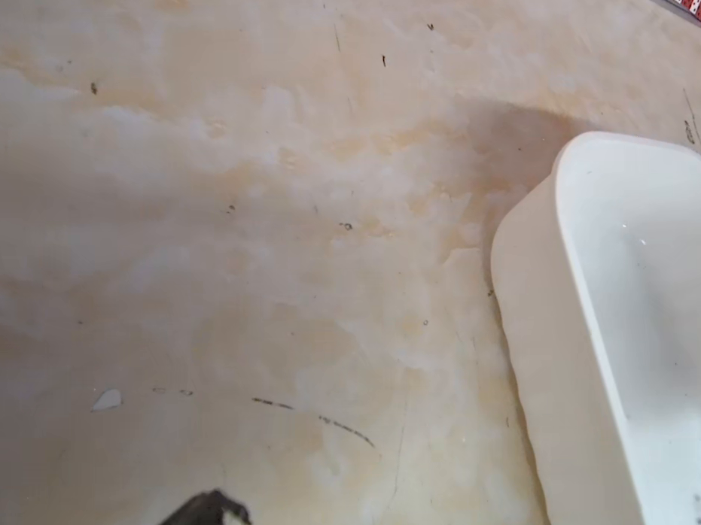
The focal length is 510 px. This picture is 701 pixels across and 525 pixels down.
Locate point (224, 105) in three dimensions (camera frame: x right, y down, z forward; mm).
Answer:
(-53, -66, 237)

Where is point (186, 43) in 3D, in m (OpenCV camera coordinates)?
(-0.070, -0.092, 0.242)

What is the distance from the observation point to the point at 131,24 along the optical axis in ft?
0.77

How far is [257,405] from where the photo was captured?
0.20m

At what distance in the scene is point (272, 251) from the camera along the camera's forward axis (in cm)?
22.0

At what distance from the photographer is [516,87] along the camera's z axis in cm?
32.8

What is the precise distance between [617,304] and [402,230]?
0.461ft

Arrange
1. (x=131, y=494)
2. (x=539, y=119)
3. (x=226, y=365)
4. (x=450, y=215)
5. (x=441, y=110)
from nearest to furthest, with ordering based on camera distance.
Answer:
(x=131, y=494) < (x=226, y=365) < (x=450, y=215) < (x=441, y=110) < (x=539, y=119)

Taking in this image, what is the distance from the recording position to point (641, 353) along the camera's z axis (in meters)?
0.27

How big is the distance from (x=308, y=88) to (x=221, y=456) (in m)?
0.16

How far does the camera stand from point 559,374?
0.659ft

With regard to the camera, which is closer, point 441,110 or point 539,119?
point 441,110

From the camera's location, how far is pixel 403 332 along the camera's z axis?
229mm

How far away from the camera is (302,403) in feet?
0.66

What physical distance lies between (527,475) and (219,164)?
0.613 ft

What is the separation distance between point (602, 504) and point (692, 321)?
0.16 metres

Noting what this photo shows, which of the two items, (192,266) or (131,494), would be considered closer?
(131,494)

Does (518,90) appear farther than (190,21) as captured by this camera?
Yes

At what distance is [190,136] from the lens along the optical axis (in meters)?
0.23

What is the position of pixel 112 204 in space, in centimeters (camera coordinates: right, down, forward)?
(-8.3, -2.0, 20.5)

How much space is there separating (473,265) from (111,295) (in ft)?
0.51

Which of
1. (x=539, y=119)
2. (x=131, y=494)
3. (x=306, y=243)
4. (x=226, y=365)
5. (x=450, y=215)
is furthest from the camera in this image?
(x=539, y=119)

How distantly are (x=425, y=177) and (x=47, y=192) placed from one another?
0.16m
